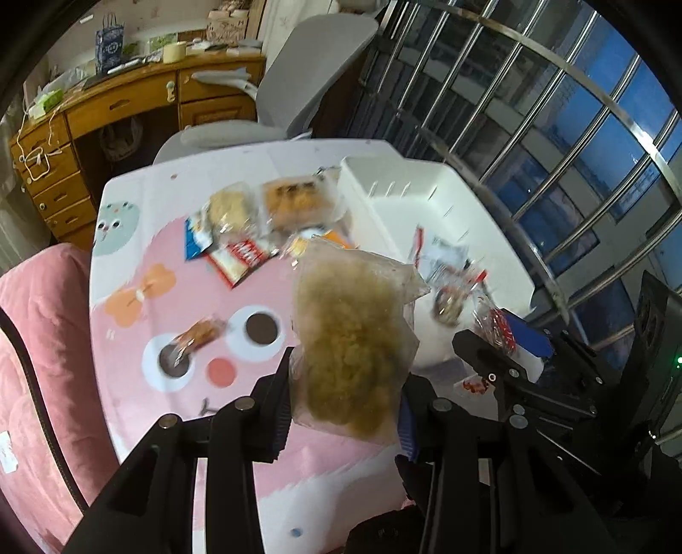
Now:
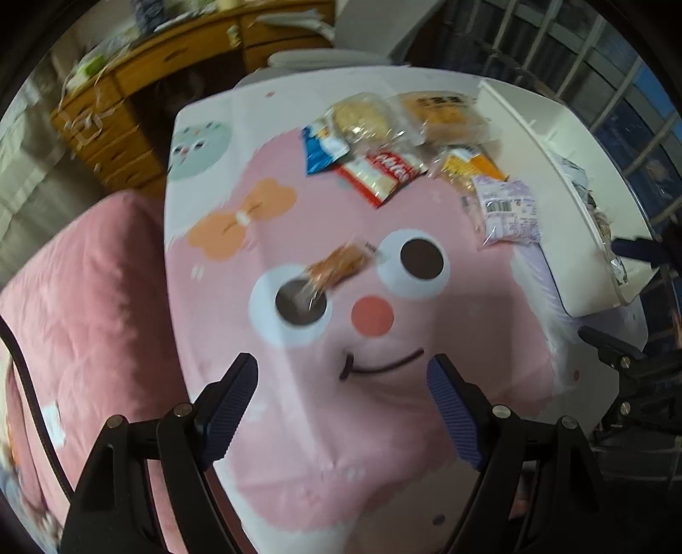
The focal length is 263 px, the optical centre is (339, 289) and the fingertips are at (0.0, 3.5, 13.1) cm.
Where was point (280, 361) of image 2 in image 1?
[162, 401]
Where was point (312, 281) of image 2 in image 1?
[179, 346]
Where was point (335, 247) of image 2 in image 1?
[196, 321]
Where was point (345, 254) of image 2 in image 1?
[200, 327]
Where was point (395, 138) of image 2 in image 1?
[249, 229]
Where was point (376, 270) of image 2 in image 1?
[225, 339]
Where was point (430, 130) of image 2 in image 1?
[278, 219]
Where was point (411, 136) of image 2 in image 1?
[261, 227]
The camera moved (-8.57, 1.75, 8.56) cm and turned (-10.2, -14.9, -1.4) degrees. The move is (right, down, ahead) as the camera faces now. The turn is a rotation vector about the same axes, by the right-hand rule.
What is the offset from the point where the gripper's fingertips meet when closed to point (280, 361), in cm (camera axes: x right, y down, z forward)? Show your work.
Same point in image 1: (162, 401)
Lens distortion: too large to triangulate
Estimated depth: about 19.6 cm
Right of the camera: about -4.6 cm
Down from the camera: about 5.6 cm
From the fingertips = (right, down, depth) - fingertips = (-4.6, 5.6, 19.6) - (0.0, 3.5, 13.1) = (-4.6, 2.1, 6.5) cm
Is that point where the fingertips would close? no
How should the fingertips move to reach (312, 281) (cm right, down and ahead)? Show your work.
Same point in image 1: (179, 346)
Lens distortion: too large to triangulate
Estimated depth: about 20.8 cm
Right of the camera = (x - centre x) * depth / focal length = (312 - 339) * 20.8 / 263 = -2.1 cm
Down from the camera = (y - centre y) * depth / focal length = (281 - 289) * 20.8 / 263 = -0.6 cm
From the fingertips = (right, down, depth) - fingertips = (-2.1, -0.6, 20.8) - (0.0, 3.5, 13.1) = (-2.1, -4.1, 7.7) cm
Is that point where the fingertips would close? no
